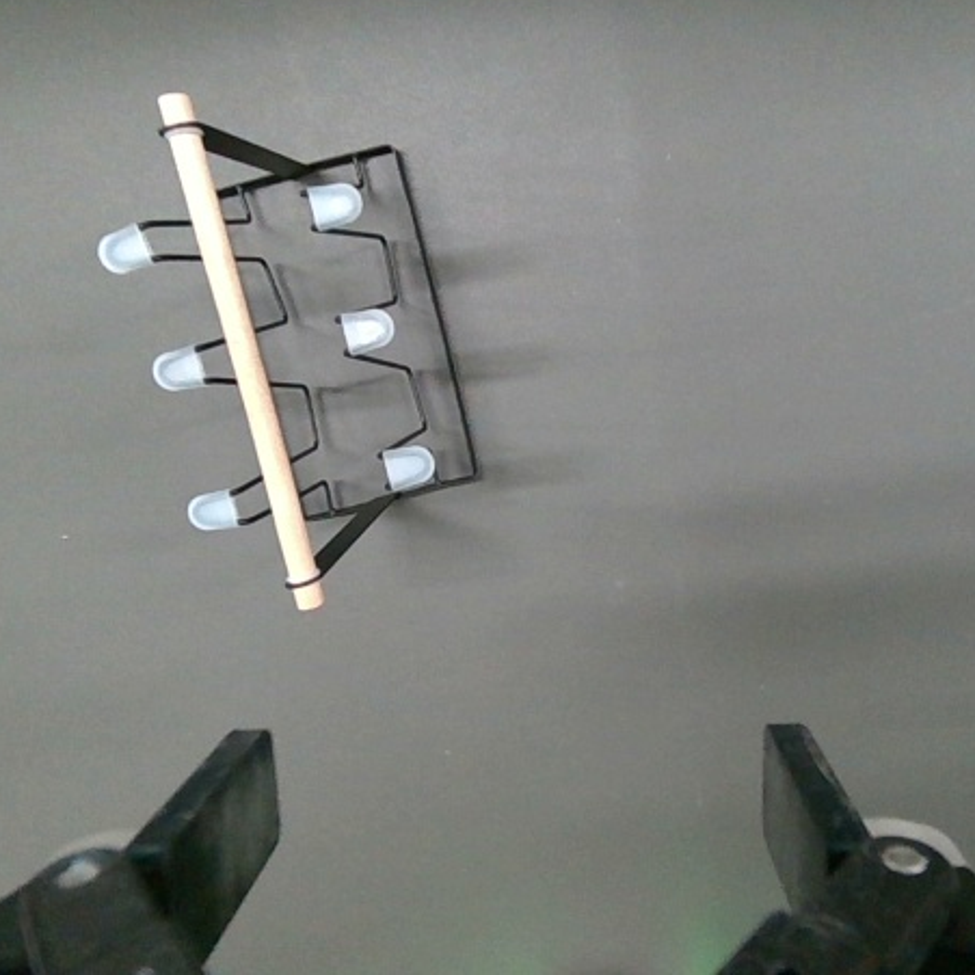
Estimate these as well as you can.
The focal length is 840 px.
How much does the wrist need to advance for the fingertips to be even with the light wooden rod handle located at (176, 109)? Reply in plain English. The light wooden rod handle is 22.7 cm ahead.
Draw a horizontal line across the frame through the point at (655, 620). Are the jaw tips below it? Yes.
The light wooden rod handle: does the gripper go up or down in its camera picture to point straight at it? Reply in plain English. The gripper should go up.
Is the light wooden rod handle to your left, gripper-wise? Yes.
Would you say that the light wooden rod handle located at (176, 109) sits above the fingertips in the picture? Yes.
